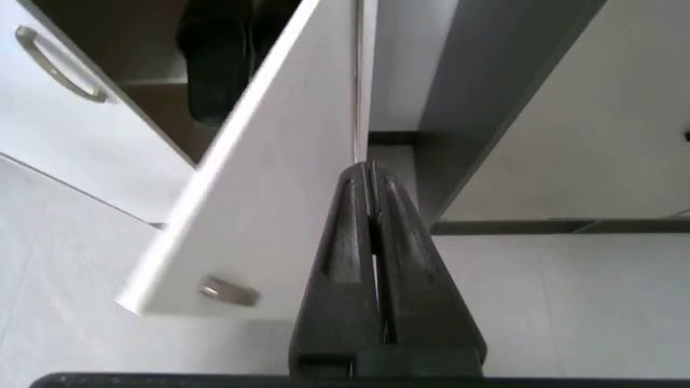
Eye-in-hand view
point (90, 181) further than 0.3 metres from cam Yes.
distance from camera to point (210, 63)? It's roughly 0.468 metres from the lens.
What distance separates point (55, 167) from the camera? About 0.625 metres from the camera.
depth of point (76, 175) Depth: 0.654 metres.
What distance separates point (111, 188) from the camera? Somewhere near 0.725 metres.
